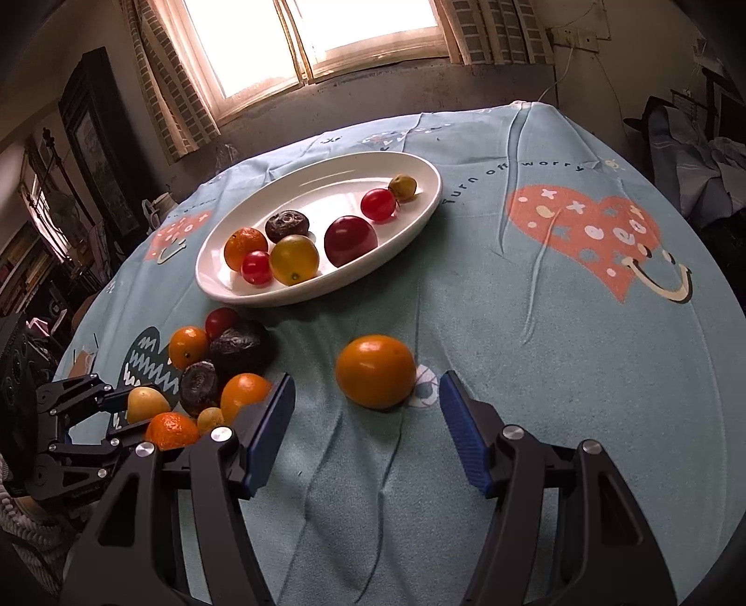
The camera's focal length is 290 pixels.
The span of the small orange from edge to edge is 39 mm.
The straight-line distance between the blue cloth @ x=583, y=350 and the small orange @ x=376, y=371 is 108 mm.
